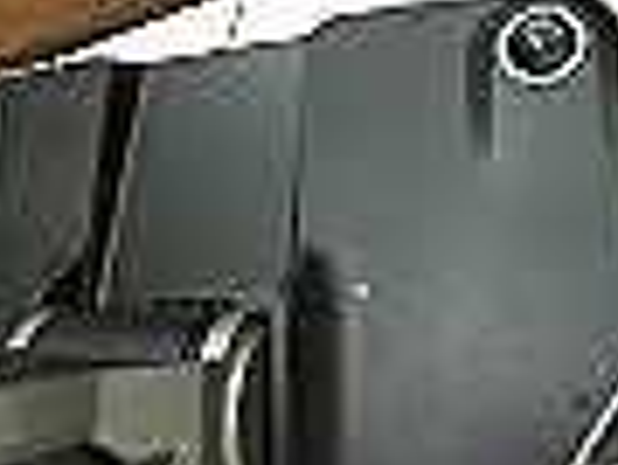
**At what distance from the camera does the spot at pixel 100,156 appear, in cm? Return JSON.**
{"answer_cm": 54.1}

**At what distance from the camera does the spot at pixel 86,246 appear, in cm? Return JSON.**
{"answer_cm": 52.1}

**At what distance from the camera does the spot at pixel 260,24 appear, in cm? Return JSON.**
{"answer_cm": 74.9}

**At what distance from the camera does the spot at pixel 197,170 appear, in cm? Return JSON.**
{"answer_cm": 53.9}

